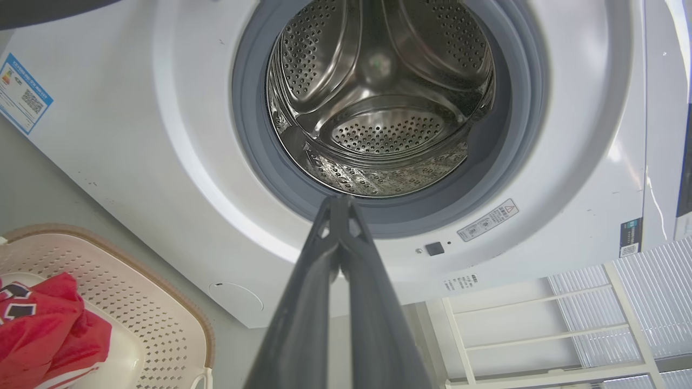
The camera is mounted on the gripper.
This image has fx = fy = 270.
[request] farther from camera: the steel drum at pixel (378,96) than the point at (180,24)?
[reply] yes
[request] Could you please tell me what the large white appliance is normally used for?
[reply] Washing clothes
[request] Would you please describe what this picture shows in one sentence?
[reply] A gripper points toward the open door of a white front-loading washing machine with an empty metal drum, and a basket holding red fabric sits to the lower left.
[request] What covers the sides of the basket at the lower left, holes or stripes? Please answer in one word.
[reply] Holes
